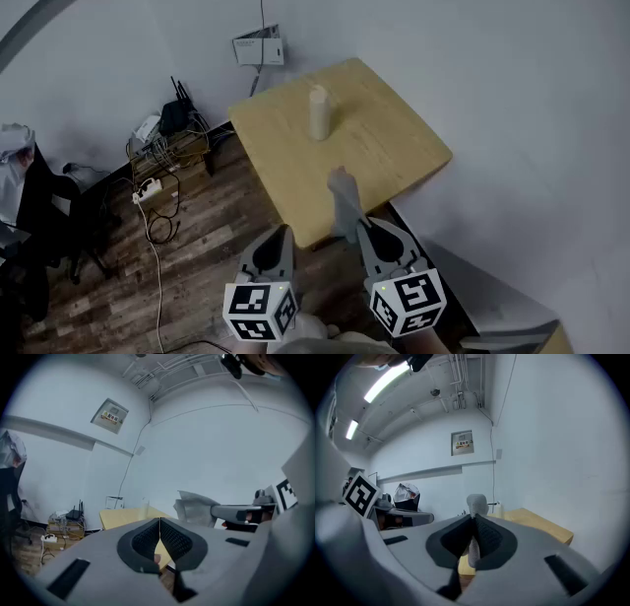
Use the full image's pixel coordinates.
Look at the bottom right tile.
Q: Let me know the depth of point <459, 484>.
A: Its depth is about 1.50 m.
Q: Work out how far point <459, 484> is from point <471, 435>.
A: Around 1.08 m, point to point.
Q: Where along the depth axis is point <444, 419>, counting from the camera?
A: It's about 1.54 m away.
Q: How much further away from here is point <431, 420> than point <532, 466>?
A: About 1.06 m.
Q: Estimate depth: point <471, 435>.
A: Around 1.47 m.
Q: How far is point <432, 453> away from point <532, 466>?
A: Just about 1.75 m.
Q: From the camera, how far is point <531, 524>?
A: 0.40 m.
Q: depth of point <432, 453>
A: Depth: 1.47 m.
